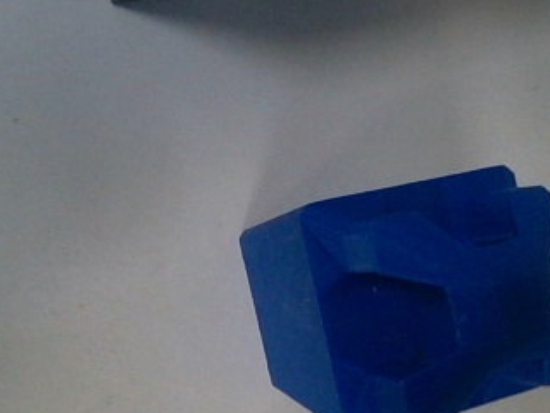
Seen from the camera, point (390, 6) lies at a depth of 21.0cm.
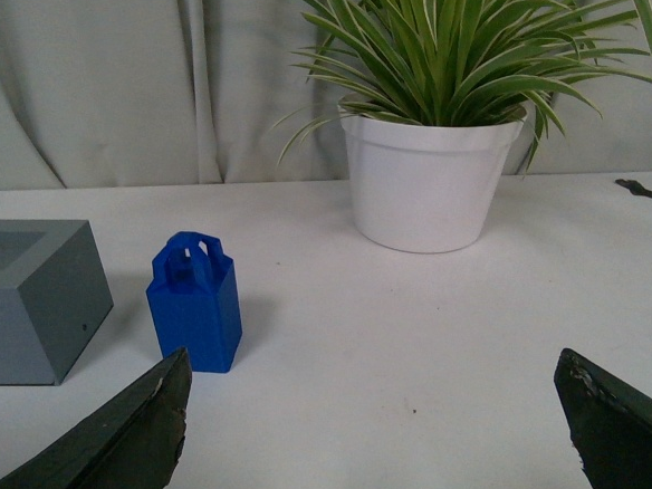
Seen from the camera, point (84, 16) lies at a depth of 48.4cm.
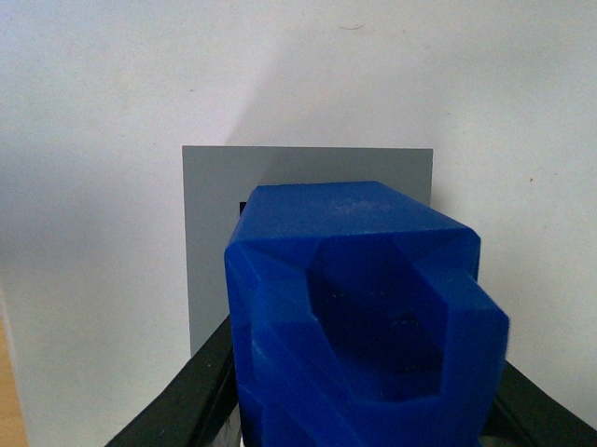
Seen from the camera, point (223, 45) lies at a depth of 20.4cm.
